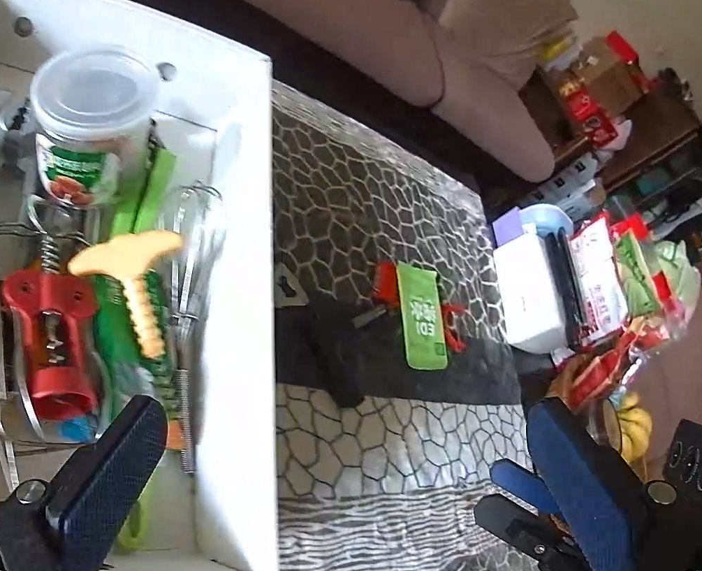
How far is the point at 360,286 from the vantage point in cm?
46.0

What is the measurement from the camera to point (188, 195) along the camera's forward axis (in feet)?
1.00

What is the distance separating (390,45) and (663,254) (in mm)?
1014

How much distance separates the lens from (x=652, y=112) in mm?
1896

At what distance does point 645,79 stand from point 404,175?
6.785ft

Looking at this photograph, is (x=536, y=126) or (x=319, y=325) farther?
(x=536, y=126)

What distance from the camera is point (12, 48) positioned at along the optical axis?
25.0cm

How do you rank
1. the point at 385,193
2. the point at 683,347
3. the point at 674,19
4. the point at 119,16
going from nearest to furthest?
the point at 119,16 < the point at 385,193 < the point at 683,347 < the point at 674,19

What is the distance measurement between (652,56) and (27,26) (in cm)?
278.3

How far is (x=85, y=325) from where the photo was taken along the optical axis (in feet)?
0.70

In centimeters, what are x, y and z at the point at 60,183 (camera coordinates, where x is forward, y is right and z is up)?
(23.1, -19.1, 6.6)

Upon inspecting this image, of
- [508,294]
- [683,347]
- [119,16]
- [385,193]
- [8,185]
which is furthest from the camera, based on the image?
[683,347]

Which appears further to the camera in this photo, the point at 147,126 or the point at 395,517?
the point at 395,517

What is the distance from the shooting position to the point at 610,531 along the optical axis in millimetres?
62

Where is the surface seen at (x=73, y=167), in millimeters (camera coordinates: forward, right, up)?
(220, -172, 72)

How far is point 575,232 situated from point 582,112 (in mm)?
1551

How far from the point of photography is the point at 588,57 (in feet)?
5.71

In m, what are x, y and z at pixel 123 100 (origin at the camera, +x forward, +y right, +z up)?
(0.218, -0.138, 0.111)

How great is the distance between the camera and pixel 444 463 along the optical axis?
0.43m

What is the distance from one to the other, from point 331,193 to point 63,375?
376mm

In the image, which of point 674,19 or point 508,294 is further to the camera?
point 674,19

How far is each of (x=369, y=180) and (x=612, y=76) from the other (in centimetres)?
196.0

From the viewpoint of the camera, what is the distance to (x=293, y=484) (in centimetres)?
30.9
